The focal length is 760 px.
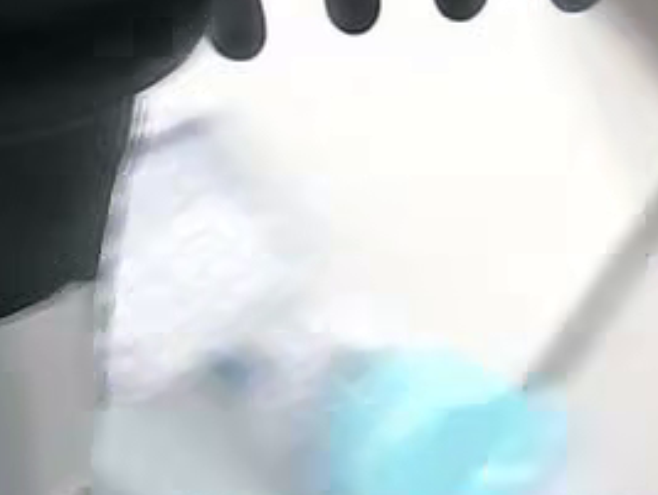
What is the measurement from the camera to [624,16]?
3.750ft

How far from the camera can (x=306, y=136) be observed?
1.01 meters

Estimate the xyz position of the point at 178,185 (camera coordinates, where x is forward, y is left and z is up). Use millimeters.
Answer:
(441, 84, 35)

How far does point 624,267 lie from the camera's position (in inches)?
47.68

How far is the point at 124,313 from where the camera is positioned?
0.45m

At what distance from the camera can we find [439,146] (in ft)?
3.51

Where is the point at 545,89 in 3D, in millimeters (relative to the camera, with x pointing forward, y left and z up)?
(1113, -337, 239)

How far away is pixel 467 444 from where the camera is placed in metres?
0.53

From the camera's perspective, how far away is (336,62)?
100.6 cm

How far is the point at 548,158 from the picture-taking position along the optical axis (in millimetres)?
1131

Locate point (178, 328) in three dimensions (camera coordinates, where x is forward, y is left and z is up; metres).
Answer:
(0.463, 0.086, -0.047)

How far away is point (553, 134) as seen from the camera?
1.13 m
